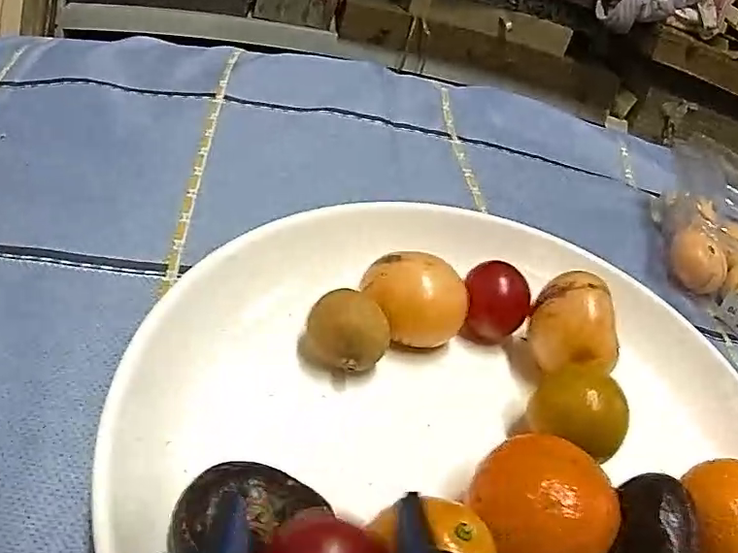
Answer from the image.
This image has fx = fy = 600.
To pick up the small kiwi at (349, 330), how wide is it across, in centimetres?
Maybe 2.9 centimetres.
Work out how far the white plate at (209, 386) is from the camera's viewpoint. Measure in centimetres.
The camera is 18.2 centimetres from the white plate at (209, 386).
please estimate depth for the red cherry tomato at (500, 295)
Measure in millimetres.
Roughly 227 millimetres from the viewpoint.
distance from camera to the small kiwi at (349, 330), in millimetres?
Maybe 200 millimetres.
